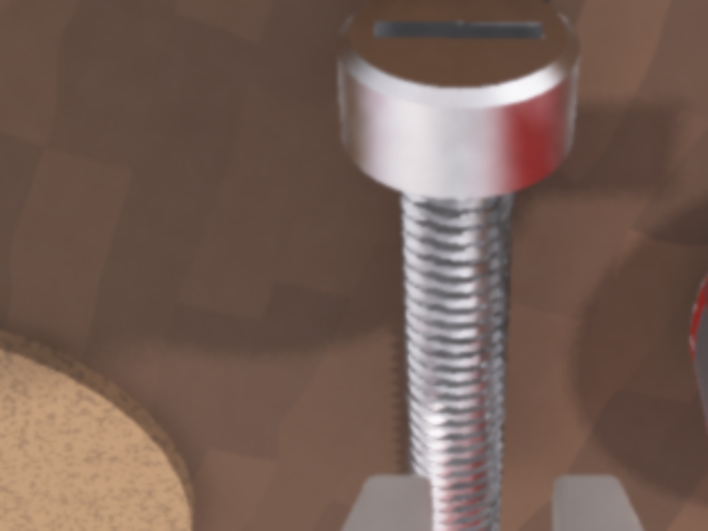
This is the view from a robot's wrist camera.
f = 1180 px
What's the depth to the bolt @ <457, 132>?
1. 217 mm 2. 136 mm

2.

What's the depth to the spot at pixel <110, 64>?
1. 169 mm 2. 96 mm

1.

What's the depth to the spot at pixel <459, 411>?
1. 107 mm 2. 178 mm

2.

